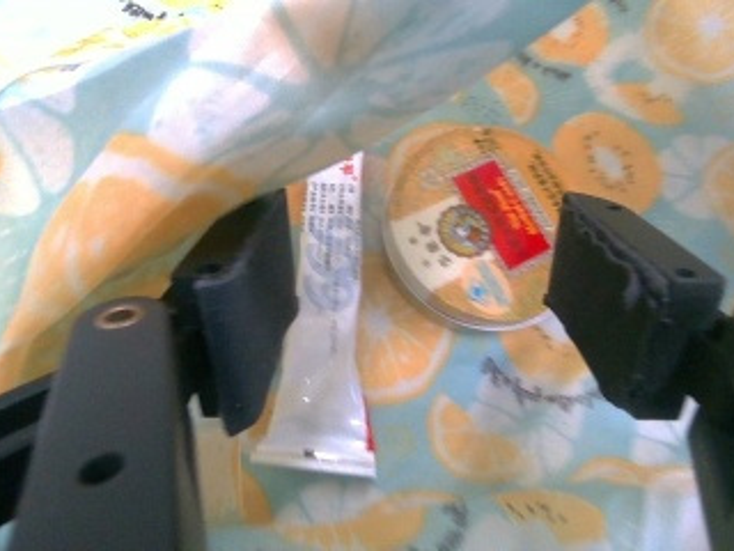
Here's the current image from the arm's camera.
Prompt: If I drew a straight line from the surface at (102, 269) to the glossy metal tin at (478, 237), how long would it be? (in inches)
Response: 4.2 in

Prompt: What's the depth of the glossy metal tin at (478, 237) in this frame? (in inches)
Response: 6.2 in

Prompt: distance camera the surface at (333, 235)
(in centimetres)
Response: 16.0 cm

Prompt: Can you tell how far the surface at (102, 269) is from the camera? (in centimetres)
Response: 9.7 cm

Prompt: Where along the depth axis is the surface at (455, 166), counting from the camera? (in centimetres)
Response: 16.7 cm

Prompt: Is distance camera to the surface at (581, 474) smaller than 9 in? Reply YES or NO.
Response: YES

